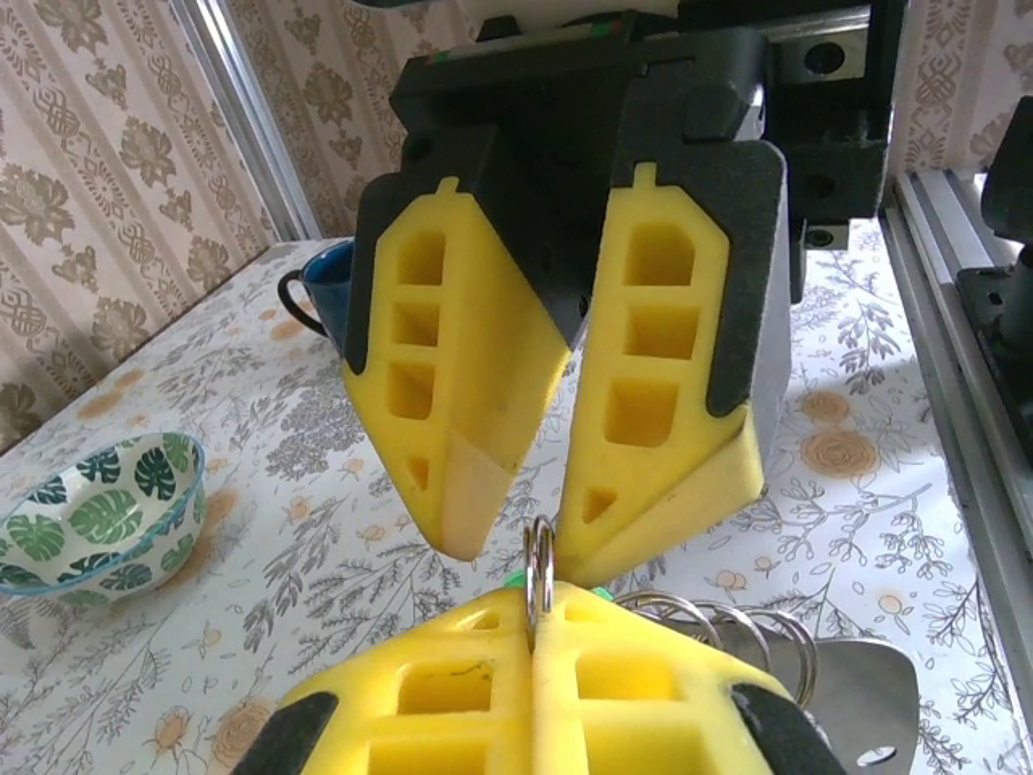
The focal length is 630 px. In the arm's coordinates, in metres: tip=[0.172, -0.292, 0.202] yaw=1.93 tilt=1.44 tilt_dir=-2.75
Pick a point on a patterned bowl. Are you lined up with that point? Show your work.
Patterned bowl: pixel (94, 514)
Where the gripper would land, going straight down: below the picture
Error right in the picture ≈ -0.319 m
Error up in the picture ≈ 0.228 m
Picture right, in the arm's axes = (cos(yaw), sin(yaw)) = (cos(1.93), sin(1.93)) = (-0.352, 0.936)
Picture up, in the arm's axes = (-sin(yaw), cos(yaw)) = (-0.936, -0.352)
Move = error right · picture right + error up · picture up = -0.319 · (-0.352, 0.936) + 0.228 · (-0.936, -0.352) = (-0.101, -0.379) m
Goal = tip + move = (0.172, -0.292) + (-0.101, -0.379) = (0.071, -0.671) m
Length of the move = √((-0.101)² + (-0.379)²) = 0.392 m
Lined up (within 0.02 m)? 0.392 ≥ 0.02, so no
